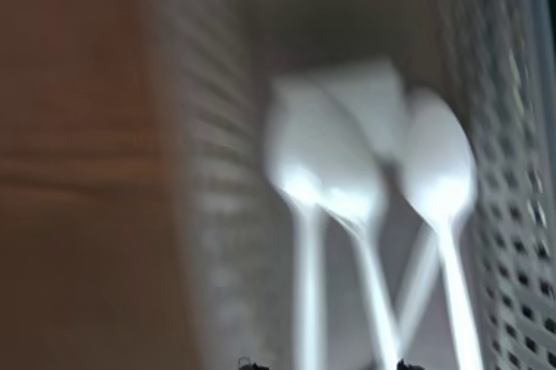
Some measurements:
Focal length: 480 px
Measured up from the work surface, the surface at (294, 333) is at 0.000 meters.
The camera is 0.247 meters above the work surface.
